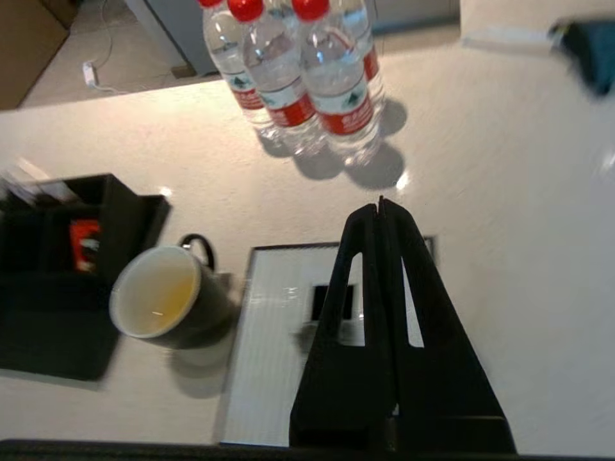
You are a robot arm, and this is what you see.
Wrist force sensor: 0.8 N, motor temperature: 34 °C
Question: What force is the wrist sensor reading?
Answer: The wrist force sensor reads 0.8 N.

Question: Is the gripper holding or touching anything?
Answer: No, the gripper's fingers look closed with nothing held between them.

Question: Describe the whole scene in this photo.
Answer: A black gripper reaches over a pale, shiny tabletop. A group of clear water bottles with red caps stands near the far edge, and a mug with yellowish liquid or a yellowish inside sits beside a black compartmented box on the left. A flat whitish panel with a dark square on it lies under the gripper, and part of a tiled floor shows beyond the table.

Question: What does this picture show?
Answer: It shows a robot gripper above a light tabletop with water bottles, a mug, a black box with compartments and a flat whitish panel.

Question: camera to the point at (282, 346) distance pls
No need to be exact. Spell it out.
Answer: twenty-six centimetres

